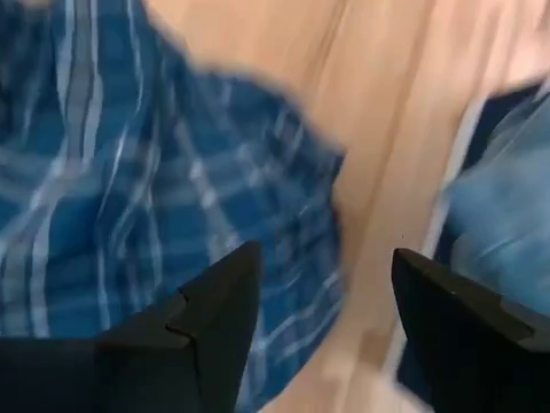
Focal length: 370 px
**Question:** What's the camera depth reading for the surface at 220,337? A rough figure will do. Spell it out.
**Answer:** three inches

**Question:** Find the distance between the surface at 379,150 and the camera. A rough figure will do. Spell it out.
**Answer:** fifteen inches

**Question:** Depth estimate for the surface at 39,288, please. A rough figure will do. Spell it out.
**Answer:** nine inches

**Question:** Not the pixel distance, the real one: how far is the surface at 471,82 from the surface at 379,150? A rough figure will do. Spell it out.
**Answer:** seven inches

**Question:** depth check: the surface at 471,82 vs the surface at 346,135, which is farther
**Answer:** the surface at 471,82

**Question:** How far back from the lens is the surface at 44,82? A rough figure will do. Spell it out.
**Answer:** nine inches

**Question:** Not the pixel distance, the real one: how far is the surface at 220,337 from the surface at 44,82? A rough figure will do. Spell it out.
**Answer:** nine inches

